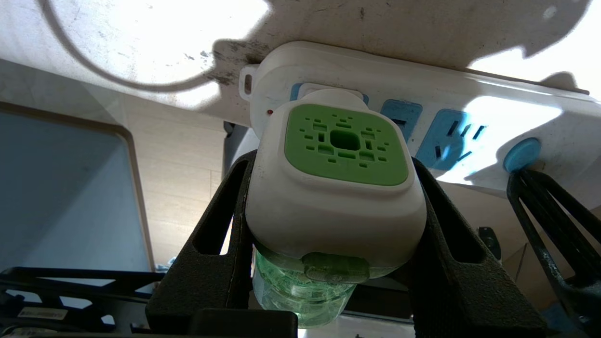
The distance between the camera and point column 520, row 168 comes out to 16.0 centimeters.
Relative to the camera, point column 263, row 202 sits at a depth of 8.5 centimeters.
The depth of point column 408, row 82 is 13.8 centimeters.
